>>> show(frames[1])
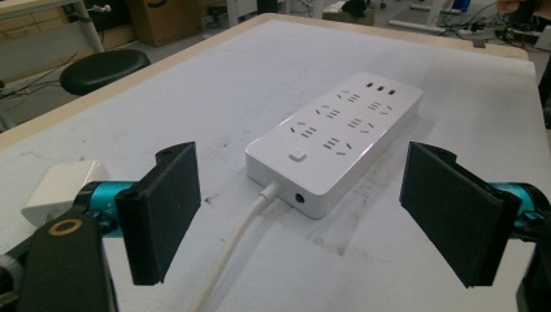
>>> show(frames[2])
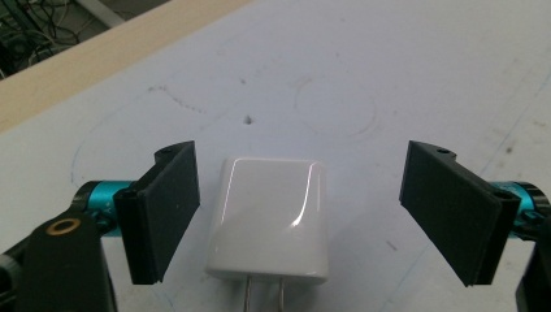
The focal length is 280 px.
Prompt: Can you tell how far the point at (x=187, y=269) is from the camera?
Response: 0.126 meters from the camera.

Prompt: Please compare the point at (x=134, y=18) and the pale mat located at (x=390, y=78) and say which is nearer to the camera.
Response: The pale mat located at (x=390, y=78), it seems.

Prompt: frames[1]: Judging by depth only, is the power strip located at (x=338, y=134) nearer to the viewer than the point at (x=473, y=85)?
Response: Yes.

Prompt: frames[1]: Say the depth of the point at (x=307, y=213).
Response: I'd say 0.230 meters.

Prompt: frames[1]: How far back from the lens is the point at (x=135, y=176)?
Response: I'd say 0.270 meters.

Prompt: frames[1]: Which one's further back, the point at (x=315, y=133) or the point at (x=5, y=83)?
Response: The farther one is the point at (x=5, y=83).

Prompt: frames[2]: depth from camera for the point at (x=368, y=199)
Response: About 0.144 meters.

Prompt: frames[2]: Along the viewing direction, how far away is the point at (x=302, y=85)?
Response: Approximately 0.184 meters.

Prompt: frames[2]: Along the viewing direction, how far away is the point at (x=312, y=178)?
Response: 0.121 meters from the camera.

